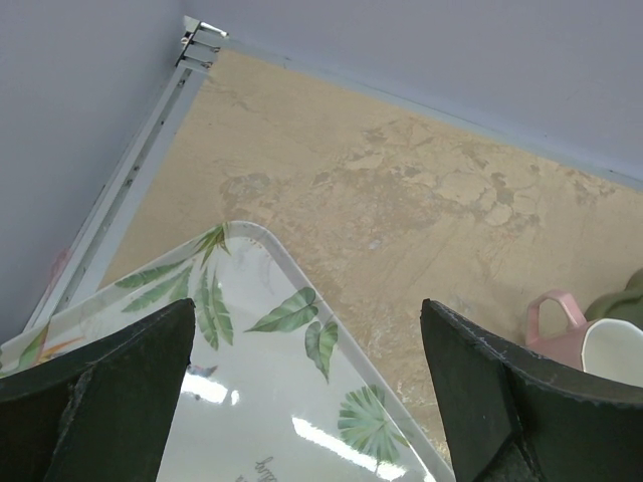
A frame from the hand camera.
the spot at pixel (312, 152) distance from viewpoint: 46 cm
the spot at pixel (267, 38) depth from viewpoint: 52 cm
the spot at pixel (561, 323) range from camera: 44 cm
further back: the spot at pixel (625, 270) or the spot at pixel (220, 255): The spot at pixel (625, 270)
